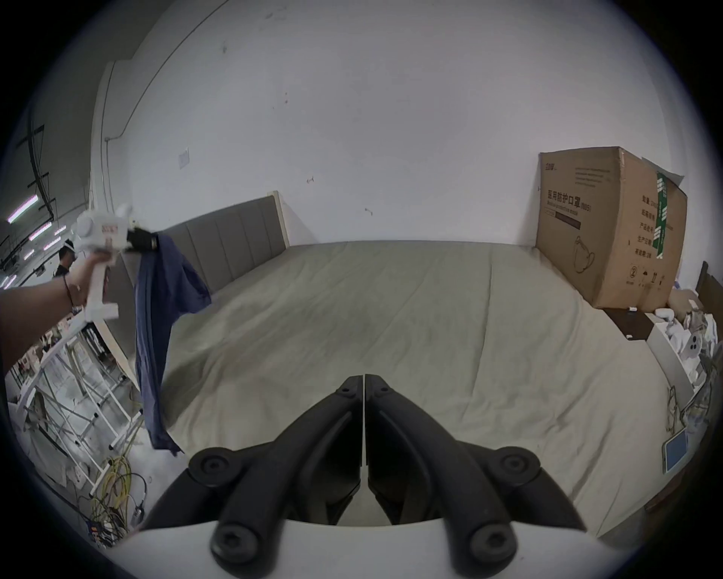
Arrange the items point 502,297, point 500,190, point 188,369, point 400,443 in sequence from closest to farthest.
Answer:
point 400,443 < point 188,369 < point 502,297 < point 500,190

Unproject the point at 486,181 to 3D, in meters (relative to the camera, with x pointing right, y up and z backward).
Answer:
(0.618, 0.533, -0.852)

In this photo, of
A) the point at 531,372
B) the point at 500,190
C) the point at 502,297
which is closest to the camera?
the point at 531,372

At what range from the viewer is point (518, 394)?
0.274 meters

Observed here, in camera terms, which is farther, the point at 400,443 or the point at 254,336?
the point at 254,336

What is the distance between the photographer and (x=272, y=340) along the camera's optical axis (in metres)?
0.498

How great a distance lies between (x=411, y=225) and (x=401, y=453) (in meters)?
1.133

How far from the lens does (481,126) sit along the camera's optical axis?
0.721 metres

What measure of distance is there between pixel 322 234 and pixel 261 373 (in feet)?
3.364

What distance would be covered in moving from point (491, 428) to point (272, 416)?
0.357 meters

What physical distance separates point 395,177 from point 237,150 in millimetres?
1139

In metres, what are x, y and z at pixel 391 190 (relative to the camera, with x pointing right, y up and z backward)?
(0.157, 0.518, -1.033)

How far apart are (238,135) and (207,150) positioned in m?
0.410

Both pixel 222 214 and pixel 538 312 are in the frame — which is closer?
pixel 538 312

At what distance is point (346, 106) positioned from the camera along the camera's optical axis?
0.855m

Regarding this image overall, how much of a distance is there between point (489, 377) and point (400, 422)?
35.0 cm

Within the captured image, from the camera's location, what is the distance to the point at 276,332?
1.736 ft

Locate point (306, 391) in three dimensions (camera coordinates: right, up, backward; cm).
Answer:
(-10.0, -18.5, -35.7)

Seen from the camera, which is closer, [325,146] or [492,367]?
[492,367]

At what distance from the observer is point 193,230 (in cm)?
71.5

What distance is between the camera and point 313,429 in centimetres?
6.5

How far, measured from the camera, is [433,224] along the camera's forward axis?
105.0cm

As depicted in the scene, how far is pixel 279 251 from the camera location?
128.4 cm
